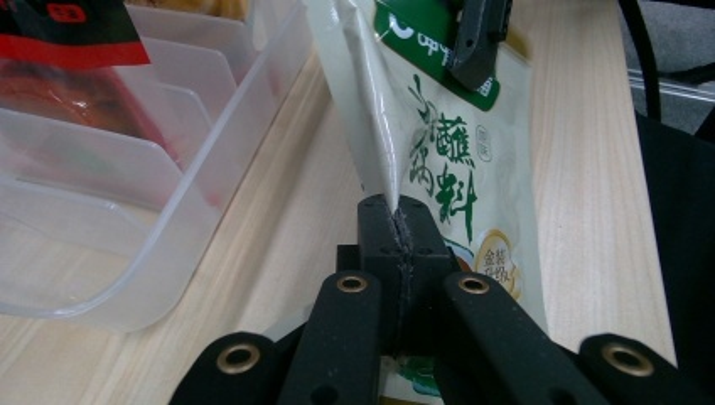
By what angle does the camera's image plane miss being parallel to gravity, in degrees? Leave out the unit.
58
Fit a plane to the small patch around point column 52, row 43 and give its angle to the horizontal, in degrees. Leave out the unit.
75
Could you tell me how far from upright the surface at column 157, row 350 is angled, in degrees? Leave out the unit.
90
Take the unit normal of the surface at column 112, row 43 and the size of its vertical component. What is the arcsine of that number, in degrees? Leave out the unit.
3
